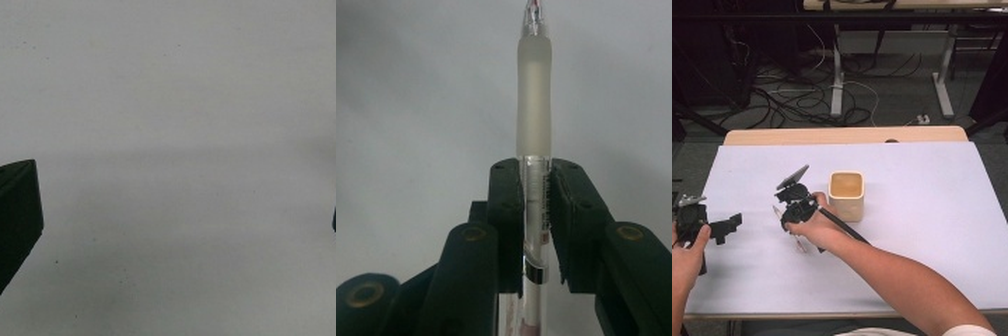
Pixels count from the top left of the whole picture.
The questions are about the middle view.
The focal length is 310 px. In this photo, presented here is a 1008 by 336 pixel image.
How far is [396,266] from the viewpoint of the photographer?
175 mm

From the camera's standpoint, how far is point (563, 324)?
0.475 feet

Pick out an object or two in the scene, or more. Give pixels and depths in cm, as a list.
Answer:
- pen (534,103): 9.5 cm

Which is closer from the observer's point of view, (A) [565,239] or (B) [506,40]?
(A) [565,239]

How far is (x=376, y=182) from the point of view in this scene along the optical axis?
185 millimetres

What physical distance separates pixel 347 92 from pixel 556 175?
0.536 ft

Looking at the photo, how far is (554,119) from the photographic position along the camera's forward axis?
155 mm

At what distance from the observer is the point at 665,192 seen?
5.38 inches

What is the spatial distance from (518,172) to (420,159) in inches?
3.77

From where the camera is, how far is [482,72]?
170 millimetres

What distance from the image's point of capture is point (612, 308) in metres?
0.07

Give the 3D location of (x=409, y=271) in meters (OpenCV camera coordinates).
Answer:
(-0.052, 0.057, 0.172)

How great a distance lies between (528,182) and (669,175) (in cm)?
7.8

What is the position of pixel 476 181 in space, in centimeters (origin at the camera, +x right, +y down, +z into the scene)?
(-1.4, 0.7, 16.5)

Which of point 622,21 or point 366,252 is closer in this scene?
point 622,21

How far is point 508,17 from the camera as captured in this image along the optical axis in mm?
169

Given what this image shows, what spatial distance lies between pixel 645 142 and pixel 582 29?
0.213ft

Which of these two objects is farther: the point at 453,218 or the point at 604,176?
the point at 453,218
